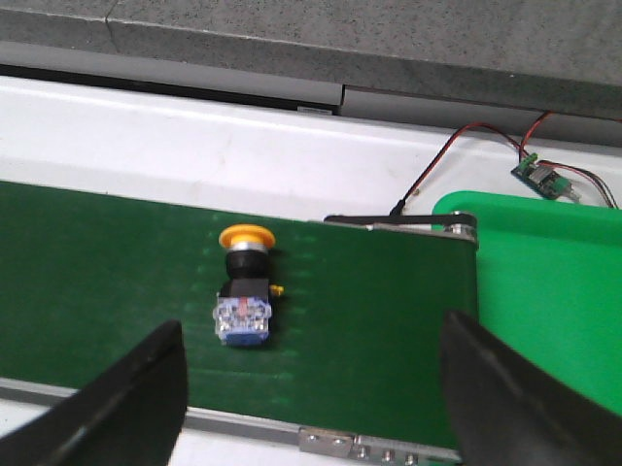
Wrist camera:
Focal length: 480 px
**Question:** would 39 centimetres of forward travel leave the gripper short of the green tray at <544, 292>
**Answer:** Nope.

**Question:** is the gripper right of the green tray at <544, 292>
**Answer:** Nope.

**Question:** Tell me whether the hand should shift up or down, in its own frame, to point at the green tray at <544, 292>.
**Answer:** The gripper should go down.

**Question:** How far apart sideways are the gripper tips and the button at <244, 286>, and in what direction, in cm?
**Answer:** That's 4.5 centimetres to the left.

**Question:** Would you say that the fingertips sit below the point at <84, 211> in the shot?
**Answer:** Yep.

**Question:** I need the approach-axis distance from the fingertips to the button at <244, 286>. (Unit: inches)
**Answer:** I'd say 6.8 inches.

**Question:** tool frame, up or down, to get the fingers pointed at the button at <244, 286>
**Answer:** Move the gripper down.

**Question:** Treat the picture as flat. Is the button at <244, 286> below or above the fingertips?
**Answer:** The button at <244, 286> appears above the fingertips in the picture.

